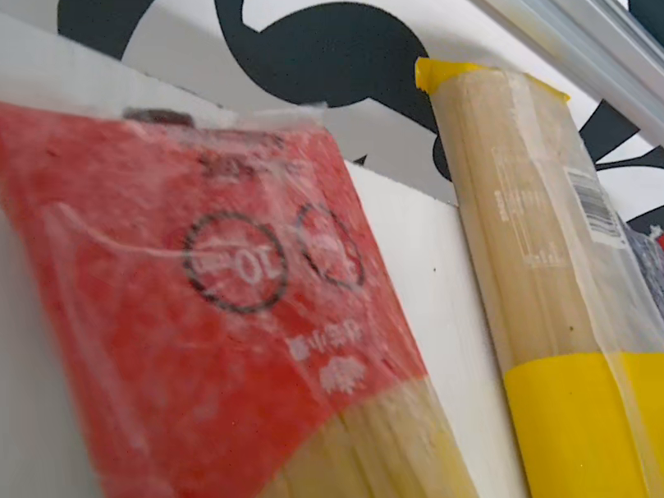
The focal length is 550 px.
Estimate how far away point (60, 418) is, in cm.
10.2
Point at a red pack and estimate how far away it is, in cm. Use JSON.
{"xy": [211, 274], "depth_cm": 10.5}
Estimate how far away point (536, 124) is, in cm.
24.5
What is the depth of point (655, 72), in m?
0.312
